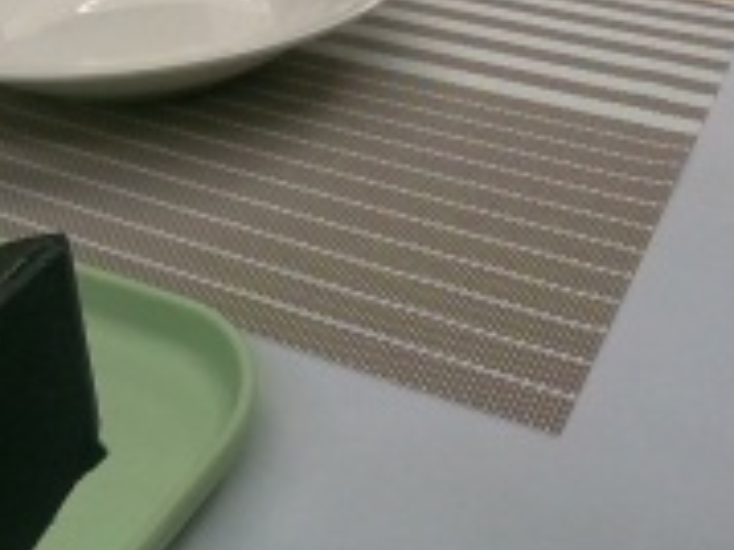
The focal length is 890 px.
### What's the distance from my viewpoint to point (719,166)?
286 mm

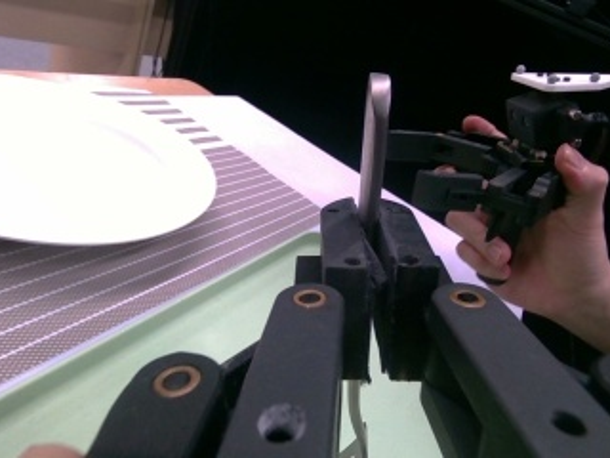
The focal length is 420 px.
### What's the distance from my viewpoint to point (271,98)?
1289 mm

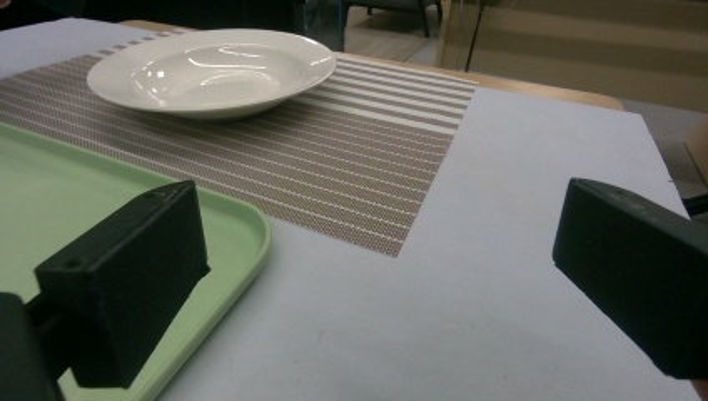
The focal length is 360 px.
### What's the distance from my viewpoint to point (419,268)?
193 mm

